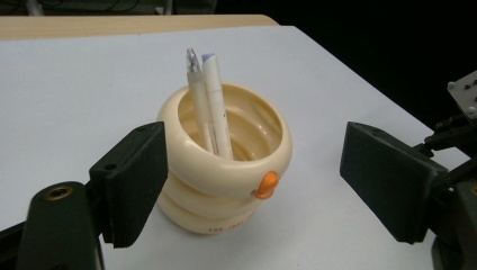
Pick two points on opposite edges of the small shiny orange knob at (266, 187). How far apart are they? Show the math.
Physical size ≈ 2.0 cm
Endpoints: (261, 198), (274, 172)
Size in pixels = √((274 − 261)² + (198 − 172)²) = 29 px
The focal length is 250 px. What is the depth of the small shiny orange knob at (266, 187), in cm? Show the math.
Depth = focal length × physical size ÷ size in pixels = 250 × 2.0 ÷ 29 = 17.2 cm
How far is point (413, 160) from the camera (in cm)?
7.4
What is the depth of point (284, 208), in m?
0.255
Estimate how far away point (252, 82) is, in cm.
39.0
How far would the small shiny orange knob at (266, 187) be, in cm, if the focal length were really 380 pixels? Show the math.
Depth = focal length × physical size ÷ size in pixels = 380 × 2.0 ÷ 29 = 26.2 cm
